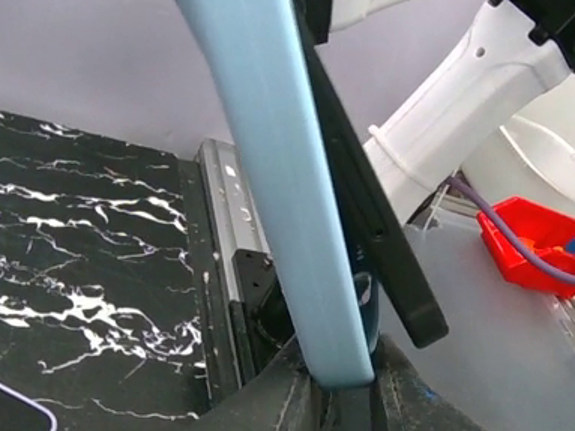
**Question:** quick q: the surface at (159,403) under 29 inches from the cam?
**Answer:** yes

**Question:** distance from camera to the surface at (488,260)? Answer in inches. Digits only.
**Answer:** 32.9

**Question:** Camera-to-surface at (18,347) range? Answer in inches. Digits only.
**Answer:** 16.9

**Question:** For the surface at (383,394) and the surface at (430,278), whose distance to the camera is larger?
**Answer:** surface at (430,278)

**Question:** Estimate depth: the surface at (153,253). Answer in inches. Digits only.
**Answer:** 22.0

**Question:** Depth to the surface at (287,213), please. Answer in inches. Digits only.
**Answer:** 3.6

